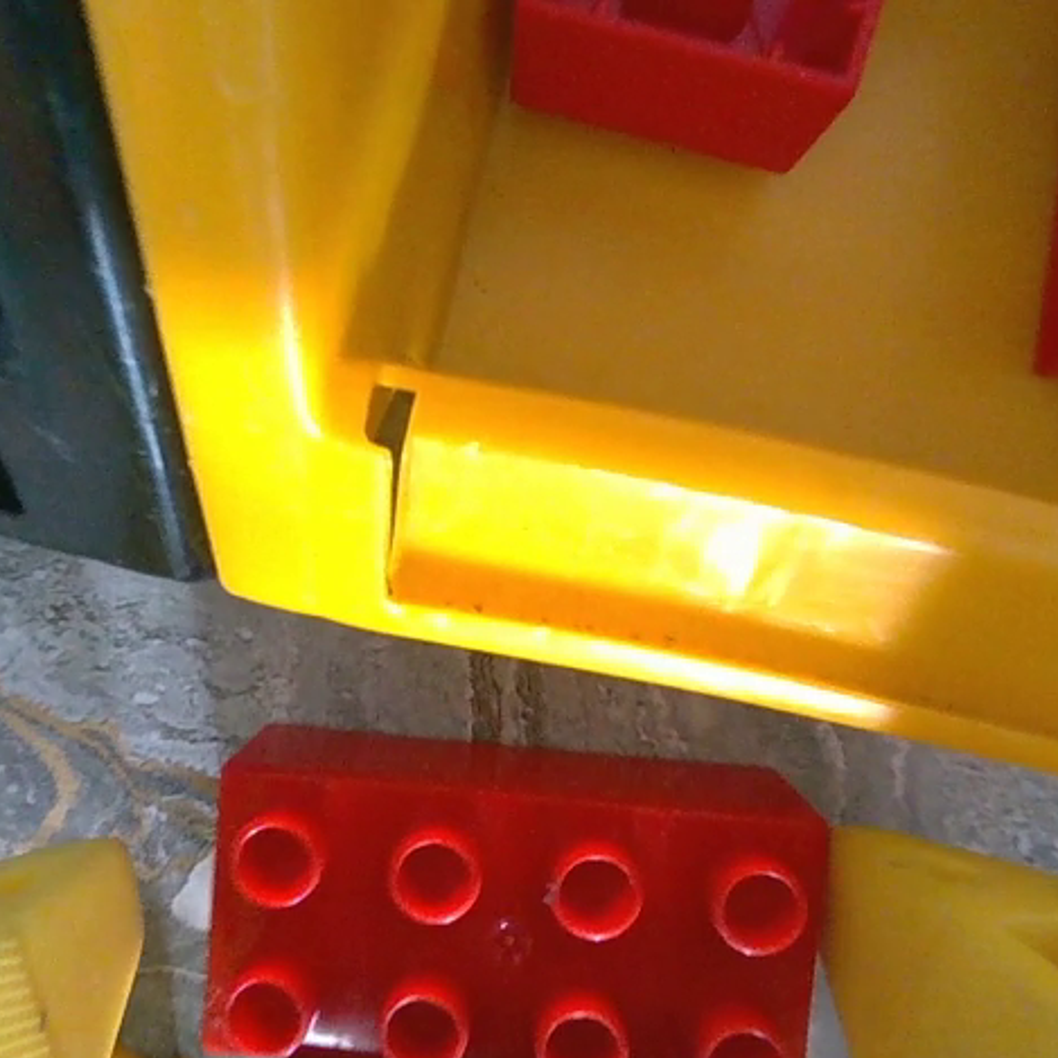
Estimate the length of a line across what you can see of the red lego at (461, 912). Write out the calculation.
Real size ~ 6.2 cm
Edges: (215, 890), (817, 945)
Apparent size = sqrt((817 - 215)**2 + (945 - 890)**2) = 605 px
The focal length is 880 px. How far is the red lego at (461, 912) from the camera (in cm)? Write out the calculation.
Distance from the camera = focal length * real size / apparent size = 880 * 6.2 / 605 = 9.0 cm
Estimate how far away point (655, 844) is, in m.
0.089
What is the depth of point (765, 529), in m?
0.062
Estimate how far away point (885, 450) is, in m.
0.101
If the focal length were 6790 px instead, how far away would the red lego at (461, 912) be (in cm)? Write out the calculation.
Distance from the camera = focal length * real size / apparent size = 6790 * 6.2 / 605 = 69.6 cm
